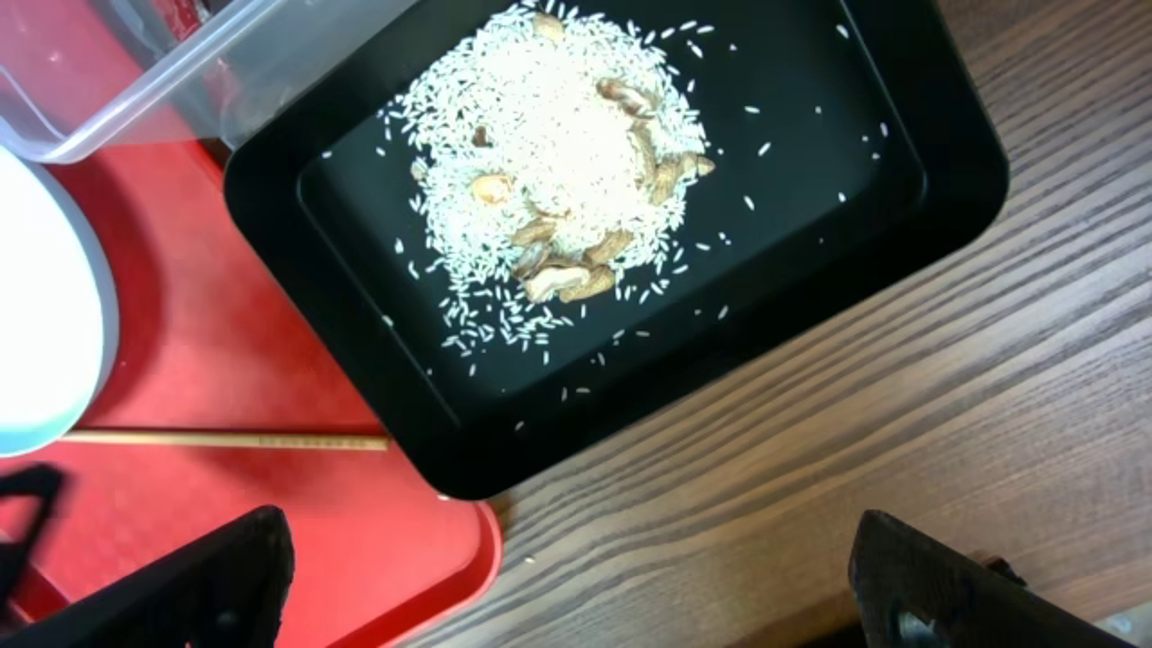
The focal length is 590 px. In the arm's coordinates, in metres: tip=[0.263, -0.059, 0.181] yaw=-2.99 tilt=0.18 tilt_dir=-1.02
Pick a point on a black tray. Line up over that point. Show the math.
Black tray: at (818, 251)
Where the gripper would land: (601, 295)
Gap right in the picture ≈ 0.098 m
Gap up in the picture ≈ 0.023 m
Picture right, in the arm's axes = (cos(yaw), sin(yaw)) = (cos(-2.99), sin(-2.99)) = (-0.989, -0.151)
Picture up, in the arm's axes = (-sin(yaw), cos(yaw)) = (0.151, -0.989)
Move = gap right × picture right + gap up × picture up = 0.098 × (-0.989, -0.151) + 0.023 × (0.151, -0.989) = (-0.093, -0.038) m
Target = tip + move = (0.263, -0.059) + (-0.093, -0.038) = (0.170, -0.097) m
Length of the move = √((-0.093)² + (-0.038)²) = 0.100 m
Lined up already (within 0.02 m)? 0.100 ≥ 0.02, so no
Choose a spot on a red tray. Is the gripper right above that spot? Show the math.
Red tray: at (225, 368)
Where the gripper would land: (601, 295)
Gap right in the picture ≈ -0.200 m
Gap up in the picture ≈ -0.044 m
Picture right, in the arm's axes = (cos(yaw), sin(yaw)) = (cos(-2.99), sin(-2.99)) = (-0.989, -0.151)
Picture up, in the arm's axes = (-sin(yaw), cos(yaw)) = (0.151, -0.989)
Move = gap right × picture right + gap up × picture up = -0.200 × (-0.989, -0.151) + (-0.044) × (0.151, -0.989) = (0.191, 0.074) m
Target = tip + move = (0.263, -0.059) + (0.191, 0.074) = (0.454, 0.015) m
Length of the move = √(0.191² + 0.074²) = 0.205 m
Lined up (within 0.02 m)? 0.205 ≥ 0.02, so no
